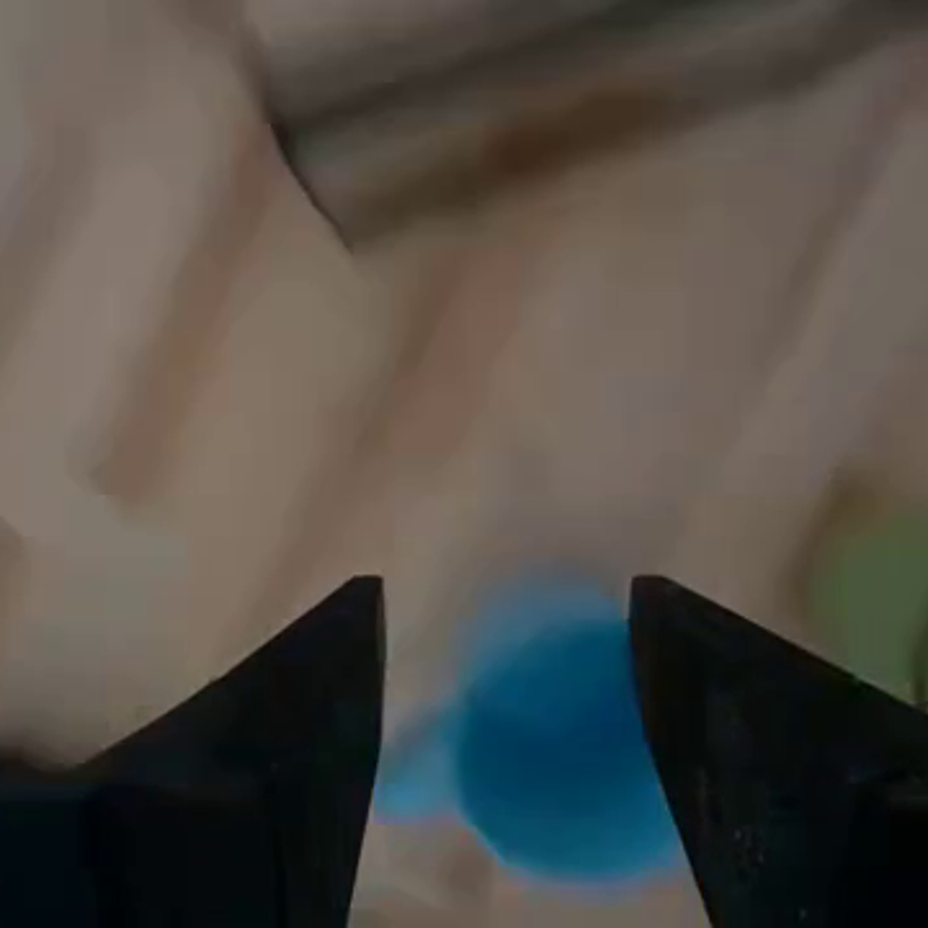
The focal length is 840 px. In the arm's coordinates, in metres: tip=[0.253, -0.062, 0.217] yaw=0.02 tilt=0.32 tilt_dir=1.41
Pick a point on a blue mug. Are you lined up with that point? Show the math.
Blue mug: pixel (552, 748)
Going straight down, the gripper lands at: (435, 501)
Gap right in the image ≈ 0.036 m
Gap up in the image ≈ -0.081 m
Image right, in the arm's axes = (cos(yaw), sin(yaw)) = (cos(0.02), sin(0.02)) = (1.000, 0.020)
Image up, in the arm's axes = (-sin(yaw), cos(yaw)) = (-0.020, 1.000)
Move = gap right × image right + gap up × image up = 0.036 × (1.000, 0.020) + (-0.081) × (-0.020, 1.000) = (0.038, -0.080) m
Target = tip + move = (0.253, -0.062) + (0.038, -0.080) = (0.291, -0.142) m
Length of the move = √(0.038² + (-0.080)²) = 0.089 m
Lined up (within 0.02 m)? 0.089 ≥ 0.02, so no
